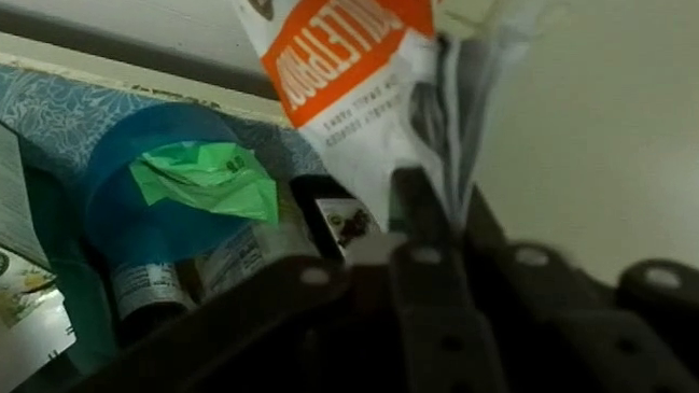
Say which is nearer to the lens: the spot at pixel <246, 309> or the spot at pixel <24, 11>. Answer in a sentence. Comparing how far the spot at pixel <246, 309> and the spot at pixel <24, 11> are from the camera, the nearer is the spot at pixel <246, 309>.
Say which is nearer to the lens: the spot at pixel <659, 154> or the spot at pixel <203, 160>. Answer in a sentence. Comparing how far the spot at pixel <659, 154> and the spot at pixel <203, 160> are from the camera, the nearer is the spot at pixel <203, 160>.
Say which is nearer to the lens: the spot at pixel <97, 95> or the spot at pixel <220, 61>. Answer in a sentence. Comparing how far the spot at pixel <97, 95> and the spot at pixel <220, 61> are from the camera, the nearer is the spot at pixel <97, 95>.
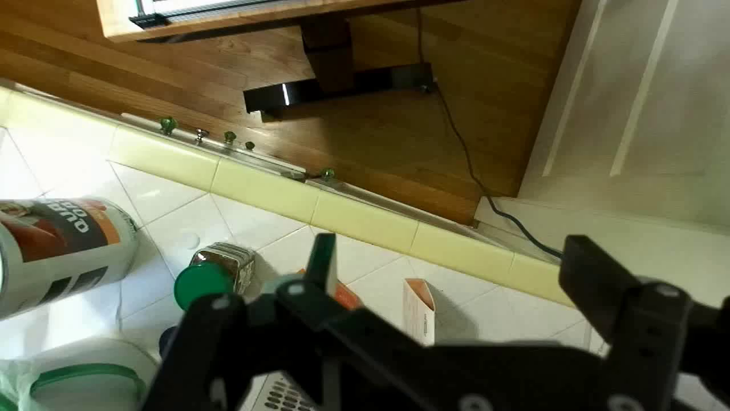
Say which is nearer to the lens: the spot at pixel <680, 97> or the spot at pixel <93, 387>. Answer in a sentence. Comparing how far the spot at pixel <680, 97> and the spot at pixel <93, 387> are from the camera, the nearer is the spot at pixel <93, 387>.
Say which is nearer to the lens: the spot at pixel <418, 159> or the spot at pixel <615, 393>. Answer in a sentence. Comparing how far the spot at pixel <418, 159> and the spot at pixel <615, 393> are from the camera, the nearer is the spot at pixel <615, 393>.
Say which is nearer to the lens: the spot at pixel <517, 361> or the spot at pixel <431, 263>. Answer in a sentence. Comparing how far the spot at pixel <517, 361> and the spot at pixel <431, 263> are from the camera, the nearer is the spot at pixel <517, 361>.
